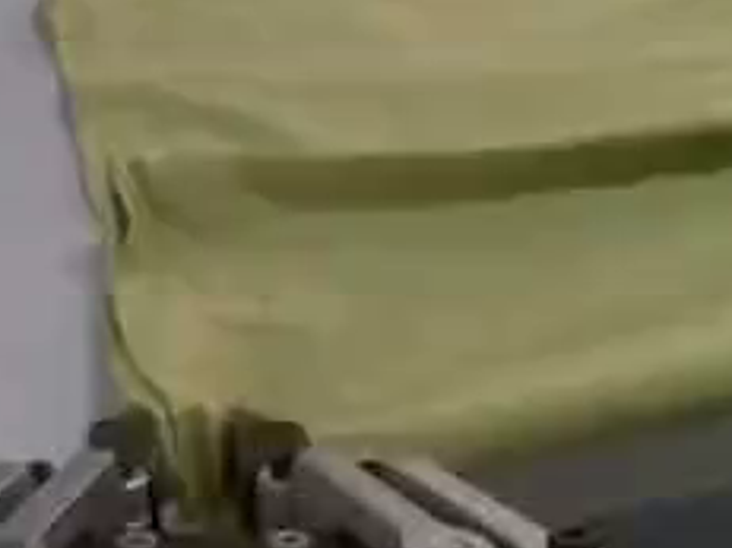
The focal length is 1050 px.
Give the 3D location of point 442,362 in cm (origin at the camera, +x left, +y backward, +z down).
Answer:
(-1.6, -25.7, 2.0)

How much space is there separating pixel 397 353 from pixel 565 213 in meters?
0.069

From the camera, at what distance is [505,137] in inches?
12.15

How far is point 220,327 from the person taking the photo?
259 millimetres

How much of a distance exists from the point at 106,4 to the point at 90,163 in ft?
0.375

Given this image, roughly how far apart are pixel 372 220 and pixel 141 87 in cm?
10.1

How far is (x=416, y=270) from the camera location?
0.281 m

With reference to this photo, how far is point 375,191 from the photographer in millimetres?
303

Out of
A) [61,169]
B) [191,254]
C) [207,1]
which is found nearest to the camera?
[191,254]

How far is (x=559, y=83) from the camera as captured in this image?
1.100ft

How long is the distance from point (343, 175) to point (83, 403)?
9.9 cm

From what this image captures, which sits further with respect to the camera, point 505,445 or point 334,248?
point 334,248

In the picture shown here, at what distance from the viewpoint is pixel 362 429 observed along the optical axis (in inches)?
9.32

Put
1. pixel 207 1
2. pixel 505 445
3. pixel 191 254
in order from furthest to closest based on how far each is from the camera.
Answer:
pixel 207 1 → pixel 191 254 → pixel 505 445

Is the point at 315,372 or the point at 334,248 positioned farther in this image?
the point at 334,248

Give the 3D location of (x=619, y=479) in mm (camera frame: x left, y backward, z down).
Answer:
(-55, -262, 46)

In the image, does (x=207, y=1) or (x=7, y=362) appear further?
(x=207, y=1)

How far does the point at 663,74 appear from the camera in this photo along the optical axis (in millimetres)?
338

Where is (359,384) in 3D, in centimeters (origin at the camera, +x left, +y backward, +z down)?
(0.3, -24.8, 2.5)

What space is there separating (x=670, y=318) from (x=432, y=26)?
0.496 feet

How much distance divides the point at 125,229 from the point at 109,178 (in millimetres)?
24

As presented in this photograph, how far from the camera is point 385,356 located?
0.844ft

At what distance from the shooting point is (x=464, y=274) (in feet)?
0.919
